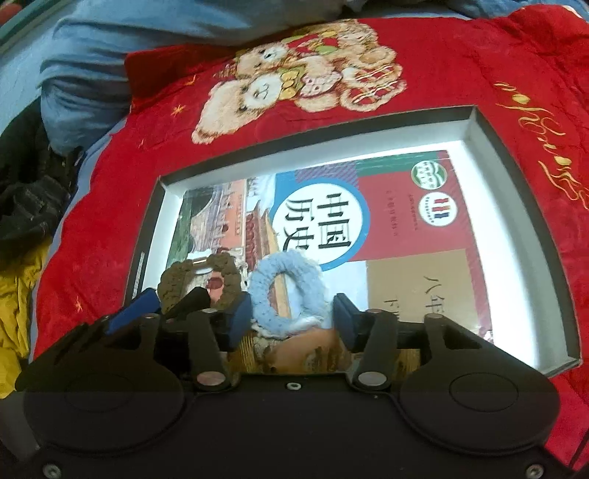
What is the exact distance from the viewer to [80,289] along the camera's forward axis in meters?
0.262

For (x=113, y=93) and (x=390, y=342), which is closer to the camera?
(x=390, y=342)

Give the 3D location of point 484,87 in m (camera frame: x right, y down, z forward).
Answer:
(0.233, -0.175, 0.237)

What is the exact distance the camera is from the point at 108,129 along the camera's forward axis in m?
0.505

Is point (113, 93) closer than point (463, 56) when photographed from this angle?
No

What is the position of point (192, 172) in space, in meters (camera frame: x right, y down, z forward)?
(-0.102, -0.061, 0.263)

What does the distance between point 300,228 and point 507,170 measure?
0.575 ft

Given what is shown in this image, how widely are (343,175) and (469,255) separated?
0.122 metres

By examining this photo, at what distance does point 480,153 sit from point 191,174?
0.911ft

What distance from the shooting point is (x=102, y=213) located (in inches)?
12.53

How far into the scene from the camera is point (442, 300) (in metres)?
0.157

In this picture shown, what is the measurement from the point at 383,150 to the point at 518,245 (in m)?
0.141

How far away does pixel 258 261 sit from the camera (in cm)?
21.7

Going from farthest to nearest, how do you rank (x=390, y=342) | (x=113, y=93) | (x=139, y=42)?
(x=113, y=93) → (x=139, y=42) → (x=390, y=342)

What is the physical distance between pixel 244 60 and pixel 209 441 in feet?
1.711

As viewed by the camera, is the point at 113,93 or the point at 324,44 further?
the point at 113,93

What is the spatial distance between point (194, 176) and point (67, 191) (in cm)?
42.2

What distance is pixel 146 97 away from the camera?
455mm

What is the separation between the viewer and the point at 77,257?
0.286 m

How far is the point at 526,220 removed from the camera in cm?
14.3

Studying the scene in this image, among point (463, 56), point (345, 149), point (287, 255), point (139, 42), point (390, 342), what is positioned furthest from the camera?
point (139, 42)

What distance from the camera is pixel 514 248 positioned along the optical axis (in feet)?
0.508

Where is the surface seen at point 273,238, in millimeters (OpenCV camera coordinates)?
(-16, 6, 222)
